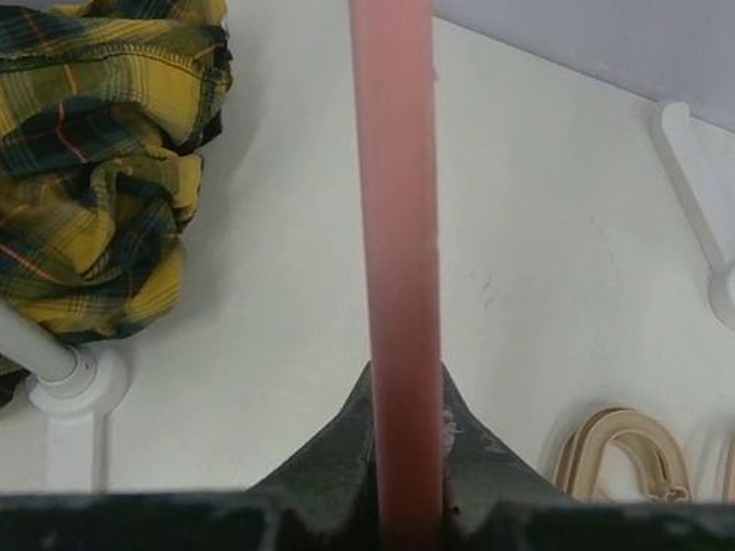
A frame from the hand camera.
How far back from the lens is the surface at (433, 362)? -> 0.069 m, roughly.
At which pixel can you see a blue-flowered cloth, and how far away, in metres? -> I can't tell, because I don't see any blue-flowered cloth.
dist the surface at (396, 233) to the surface at (277, 95)? -> It's about 0.524 m.
